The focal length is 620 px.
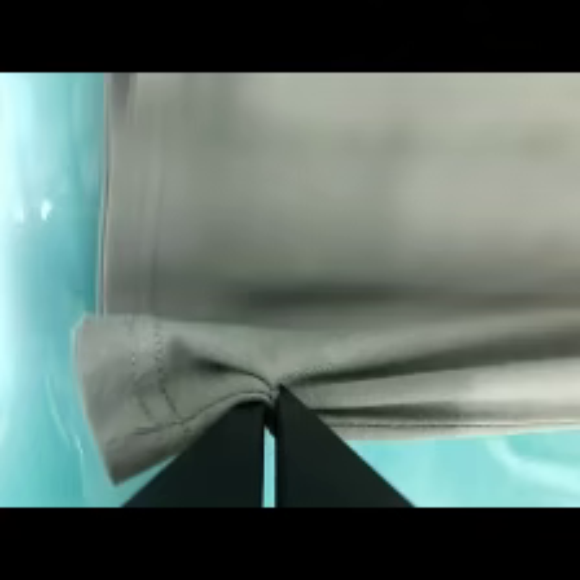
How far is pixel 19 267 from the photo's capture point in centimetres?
23.2

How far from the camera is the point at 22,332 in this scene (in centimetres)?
24.0

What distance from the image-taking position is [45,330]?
0.242 m

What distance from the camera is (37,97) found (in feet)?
0.707

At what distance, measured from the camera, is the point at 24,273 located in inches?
9.18

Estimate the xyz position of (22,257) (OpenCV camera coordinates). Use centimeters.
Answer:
(-9.2, -1.6, 23.1)

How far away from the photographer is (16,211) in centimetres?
22.6

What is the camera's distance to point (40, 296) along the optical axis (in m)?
0.237

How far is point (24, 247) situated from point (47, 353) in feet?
0.142

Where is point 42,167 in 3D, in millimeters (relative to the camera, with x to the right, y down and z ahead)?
(-81, -48, 222)

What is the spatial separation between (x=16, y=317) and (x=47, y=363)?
0.022 metres

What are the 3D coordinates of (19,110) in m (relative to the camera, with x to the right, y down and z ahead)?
(-0.087, -0.066, 0.216)

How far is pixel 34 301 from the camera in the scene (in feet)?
0.779

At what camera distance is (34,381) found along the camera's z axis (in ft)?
0.812
